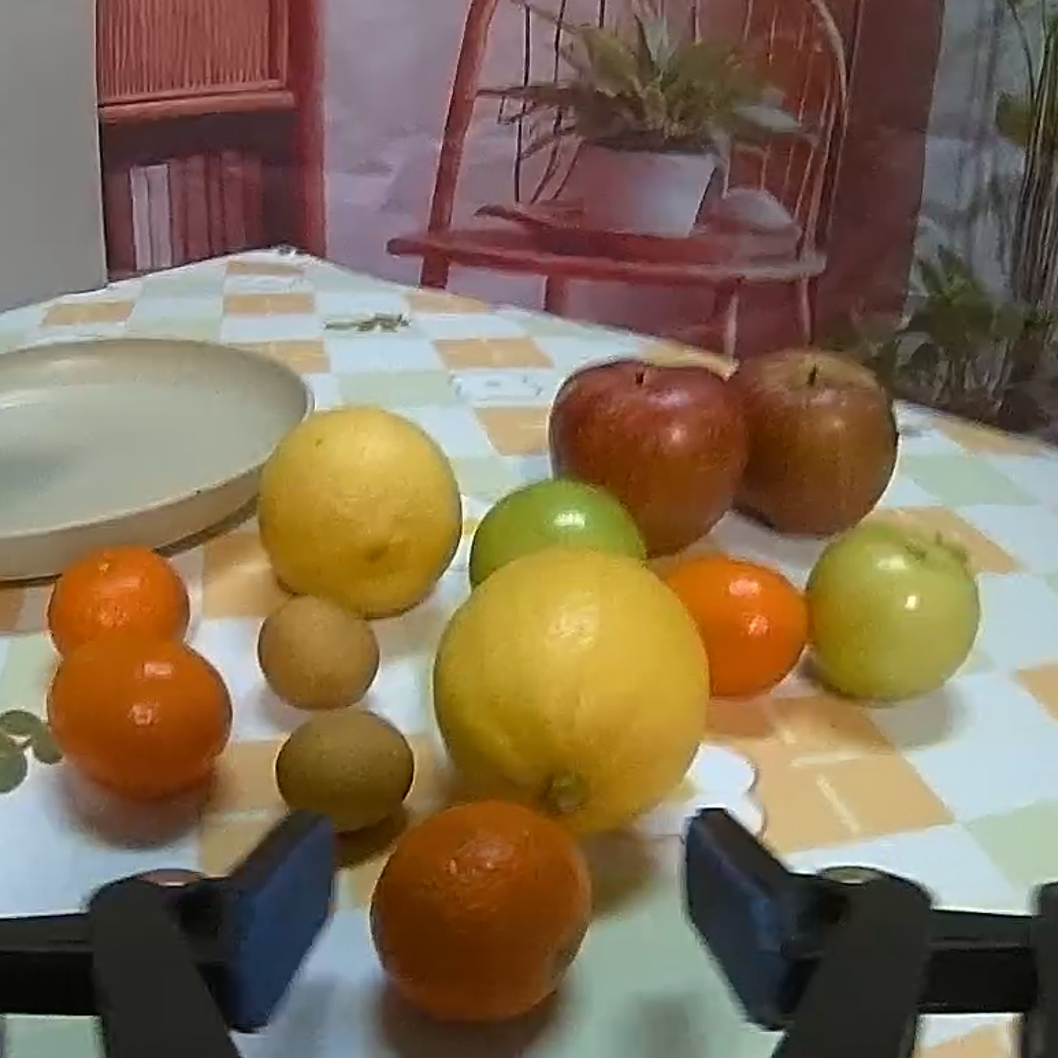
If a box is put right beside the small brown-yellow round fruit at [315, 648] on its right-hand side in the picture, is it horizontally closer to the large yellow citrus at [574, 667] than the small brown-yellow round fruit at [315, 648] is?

yes

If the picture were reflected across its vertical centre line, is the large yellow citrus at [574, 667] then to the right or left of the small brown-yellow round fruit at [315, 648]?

left

